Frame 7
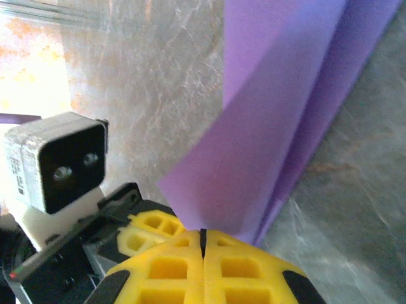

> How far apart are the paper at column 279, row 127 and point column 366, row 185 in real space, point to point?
1.5 inches
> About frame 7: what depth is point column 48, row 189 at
4.6 inches
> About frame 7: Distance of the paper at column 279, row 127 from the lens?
4.0 inches
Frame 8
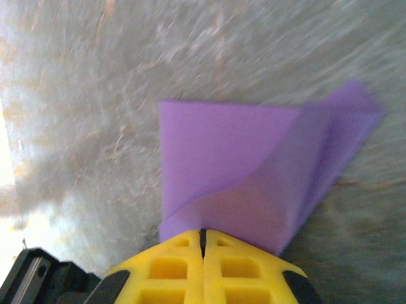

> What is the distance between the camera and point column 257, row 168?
3.1 inches
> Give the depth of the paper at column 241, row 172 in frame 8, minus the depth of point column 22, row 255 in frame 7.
-3.2 inches
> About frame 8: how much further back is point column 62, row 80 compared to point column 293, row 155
5.6 inches
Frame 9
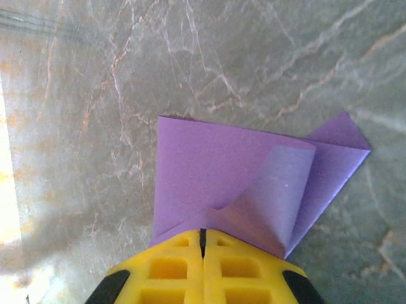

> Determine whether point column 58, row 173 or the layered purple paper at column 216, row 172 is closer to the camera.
The layered purple paper at column 216, row 172
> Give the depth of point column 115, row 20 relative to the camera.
5.4 inches
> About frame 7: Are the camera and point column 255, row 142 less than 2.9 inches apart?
No
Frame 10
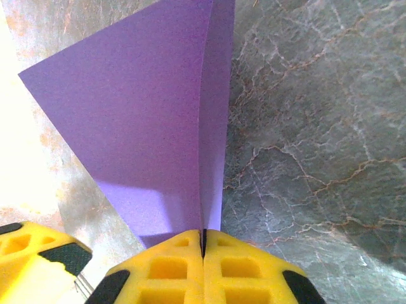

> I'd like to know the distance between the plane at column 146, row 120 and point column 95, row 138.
0.9 inches
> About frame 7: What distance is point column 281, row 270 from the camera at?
2.5 inches
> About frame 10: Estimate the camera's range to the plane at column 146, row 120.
3.8 inches
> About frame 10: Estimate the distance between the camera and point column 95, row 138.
4.0 inches
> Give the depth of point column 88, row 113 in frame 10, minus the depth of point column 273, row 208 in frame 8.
0.9 inches
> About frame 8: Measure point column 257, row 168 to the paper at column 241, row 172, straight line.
0.3 inches
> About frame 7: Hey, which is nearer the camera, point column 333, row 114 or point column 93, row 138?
Point column 333, row 114
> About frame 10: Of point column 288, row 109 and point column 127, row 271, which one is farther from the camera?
Point column 288, row 109
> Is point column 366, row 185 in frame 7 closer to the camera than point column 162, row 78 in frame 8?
Yes
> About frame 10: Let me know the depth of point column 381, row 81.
2.8 inches
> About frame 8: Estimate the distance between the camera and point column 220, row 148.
3.5 inches
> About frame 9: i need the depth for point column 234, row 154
3.3 inches
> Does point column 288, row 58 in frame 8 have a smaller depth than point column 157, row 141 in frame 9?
Yes
